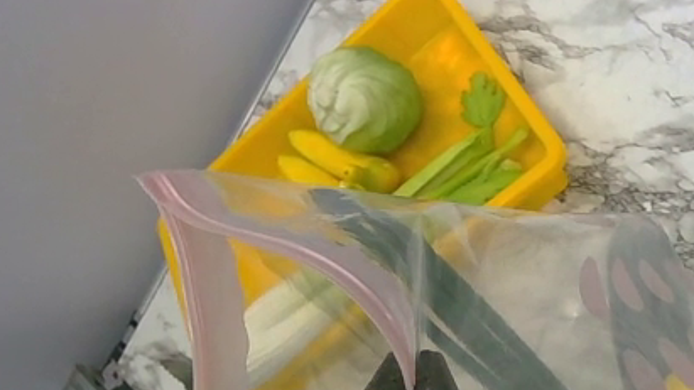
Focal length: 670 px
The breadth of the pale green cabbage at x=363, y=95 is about 9.9 cm.
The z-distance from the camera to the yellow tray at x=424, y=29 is 62.4 cm.
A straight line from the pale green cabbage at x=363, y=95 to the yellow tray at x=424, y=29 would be 12.4 cm long.
